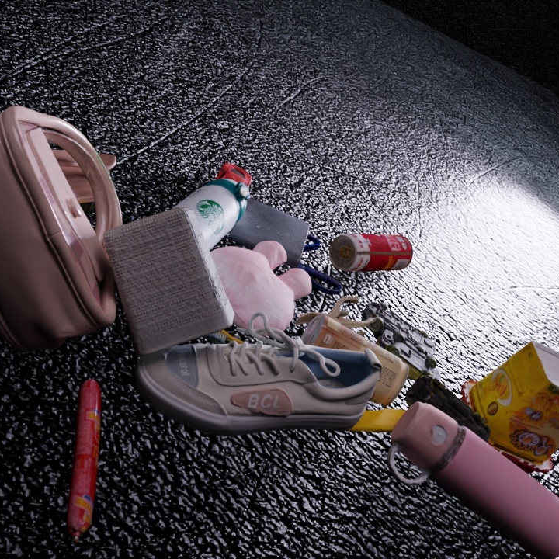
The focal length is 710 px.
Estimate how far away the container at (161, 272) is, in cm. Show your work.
Opposite edges: (147, 216), (188, 341)
True span across the view ≈ 12.1 cm
Span in pixels = √((188 - 147)² + (341 - 216)²) = 132 px
Distance from the camera = focal length × true span / span in pixels = 710 × 12.1 / 132 = 65.1 cm
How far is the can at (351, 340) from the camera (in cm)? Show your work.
Opposite edges: (313, 318), (400, 392)
True span across the view ≈ 12.7 cm
Span in pixels = √((400 - 313)² + (392 - 318)²) = 114 px
Distance from the camera = focal length × true span / span in pixels = 710 × 12.7 / 114 = 79.1 cm
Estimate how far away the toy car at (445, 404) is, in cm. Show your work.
Opposite edges: (407, 391), (489, 430)
True span across the view ≈ 10.5 cm
Span in pixels = √((489 - 407)² + (430 - 391)²) = 91 px
Distance from the camera = focal length × true span / span in pixels = 710 × 10.5 / 91 = 81.9 cm
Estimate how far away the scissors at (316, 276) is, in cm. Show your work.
Opposite edges: (231, 234), (331, 294)
True span across the view ≈ 15.6 cm
Span in pixels = √((331 - 231)² + (294 - 234)²) = 117 px
Distance from the camera = focal length × true span / span in pixels = 710 × 15.6 / 117 = 94.7 cm
